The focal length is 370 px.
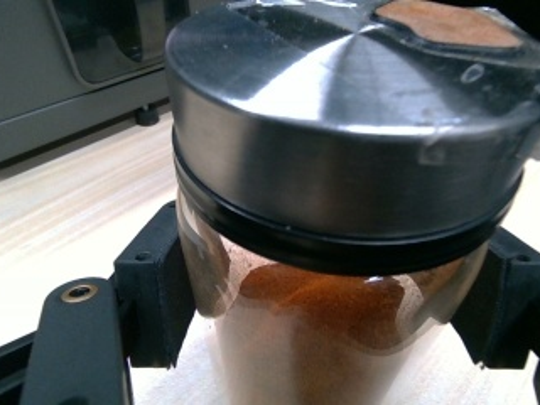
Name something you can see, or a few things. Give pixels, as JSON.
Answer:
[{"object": "spice jar", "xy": [319, 279]}, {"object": "steel lid", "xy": [346, 144]}]

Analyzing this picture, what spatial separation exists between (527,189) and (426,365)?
0.421 feet

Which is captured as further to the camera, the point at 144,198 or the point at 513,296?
the point at 144,198

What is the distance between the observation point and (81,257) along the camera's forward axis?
16.7 centimetres

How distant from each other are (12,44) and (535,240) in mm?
258

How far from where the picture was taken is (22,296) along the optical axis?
0.496 ft

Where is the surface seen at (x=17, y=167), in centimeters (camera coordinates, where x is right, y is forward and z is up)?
(-14.5, 21.4, 2.0)

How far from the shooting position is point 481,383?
117mm

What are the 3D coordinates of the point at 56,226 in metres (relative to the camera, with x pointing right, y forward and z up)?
(-0.103, 0.180, -0.012)

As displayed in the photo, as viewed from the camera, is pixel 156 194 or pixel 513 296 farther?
pixel 156 194

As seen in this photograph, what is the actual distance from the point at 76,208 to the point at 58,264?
36 mm

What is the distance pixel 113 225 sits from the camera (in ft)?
0.599

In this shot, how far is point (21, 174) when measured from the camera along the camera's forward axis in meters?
0.210

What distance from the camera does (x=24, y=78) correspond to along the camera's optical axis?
0.182 metres

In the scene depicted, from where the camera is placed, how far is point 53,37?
0.597ft

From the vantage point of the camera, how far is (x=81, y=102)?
8.18 inches

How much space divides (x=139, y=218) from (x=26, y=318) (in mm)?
63
